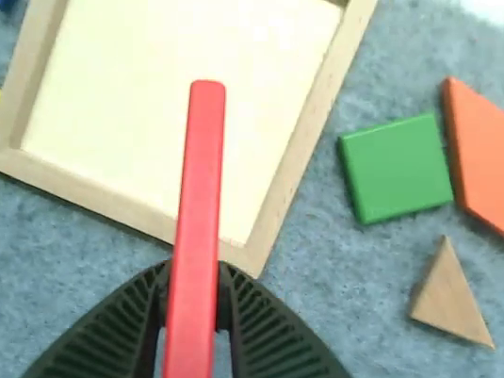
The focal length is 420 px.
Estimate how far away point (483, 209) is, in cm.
16.5
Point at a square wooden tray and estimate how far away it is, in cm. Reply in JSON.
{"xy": [312, 145], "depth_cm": 16.7}
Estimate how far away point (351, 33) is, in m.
0.163
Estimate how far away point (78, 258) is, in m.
0.187
